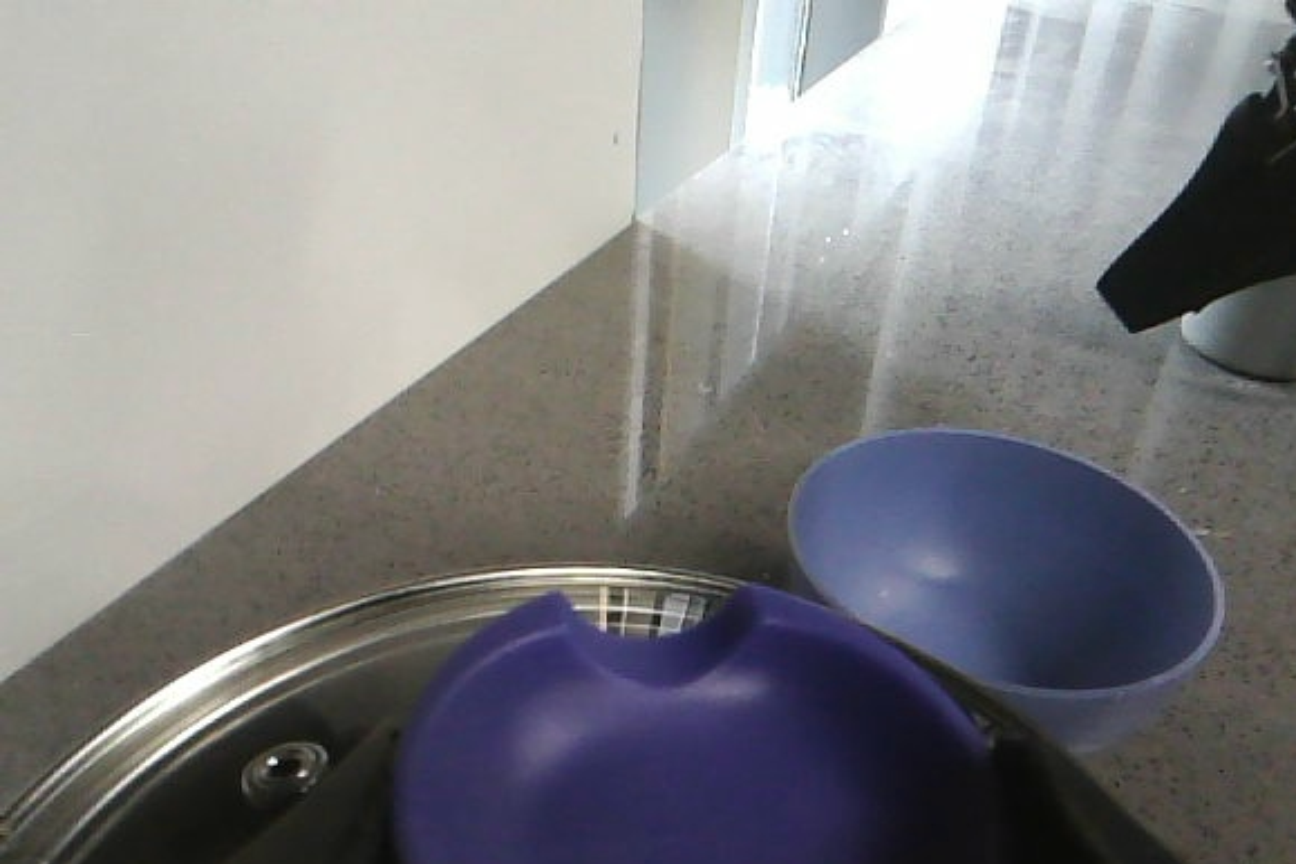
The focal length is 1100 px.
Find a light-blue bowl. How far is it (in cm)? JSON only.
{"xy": [992, 549], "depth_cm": 45.1}
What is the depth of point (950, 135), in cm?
98.8
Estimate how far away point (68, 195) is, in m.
0.34
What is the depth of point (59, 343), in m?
0.36
